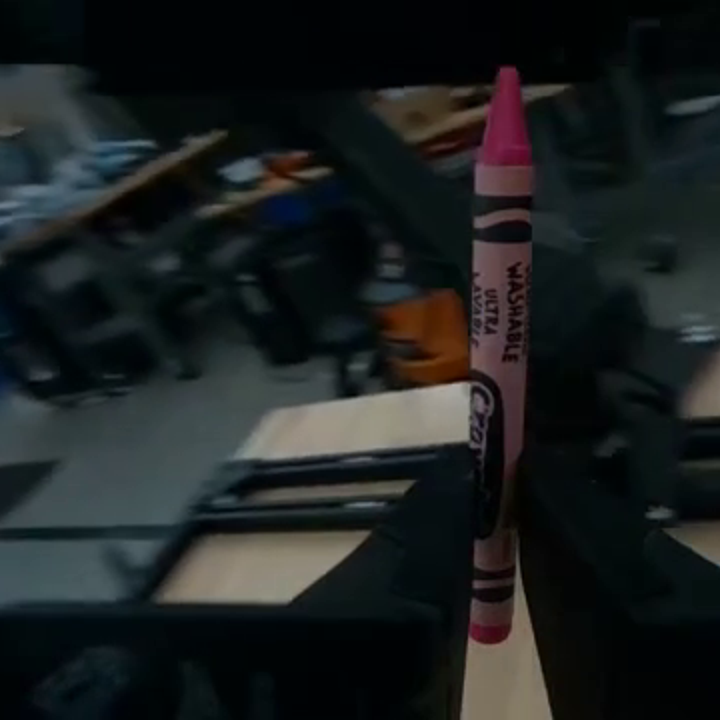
The estimated depth of the pink crayon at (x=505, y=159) from the camera is 88 millimetres.
To point straight at the pink crayon, the robot's hand shifts in its camera picture up.
